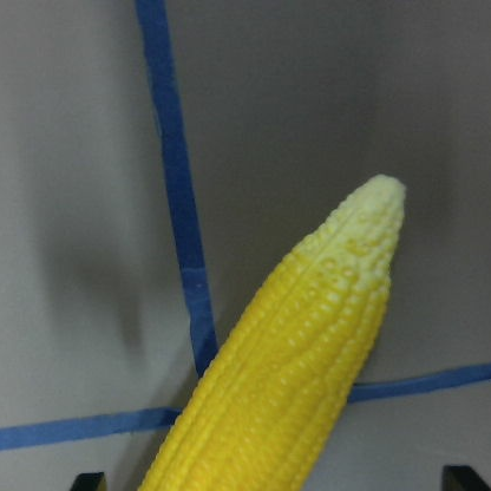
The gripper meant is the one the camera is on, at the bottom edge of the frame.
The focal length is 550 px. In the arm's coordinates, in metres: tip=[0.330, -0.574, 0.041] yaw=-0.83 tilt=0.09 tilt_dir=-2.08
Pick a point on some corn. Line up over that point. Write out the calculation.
Corn: at (236, 459)
Where the gripper would land: (263, 446)
Offset right in the picture ~ -0.008 m
Offset up in the picture ~ -0.005 m
Picture right, in the arm's axes = (cos(yaw), sin(yaw)) = (cos(-0.83), sin(-0.83)) = (0.675, -0.738)
Picture up, in the arm's axes = (-sin(yaw), cos(yaw)) = (0.738, 0.675)
Move = offset right * picture right + offset up * picture up = -0.008 * (0.675, -0.738) + (-0.005) * (0.738, 0.675) = (-0.009, 0.003) m
Goal = tip + move = (0.330, -0.574) + (-0.009, 0.003) = (0.321, -0.571) m
Distance to move = sqrt((-0.009)**2 + 0.003**2) = 0.009 m
Lined up to begin with (within 0.02 m)? 0.009 < 0.02, so yes
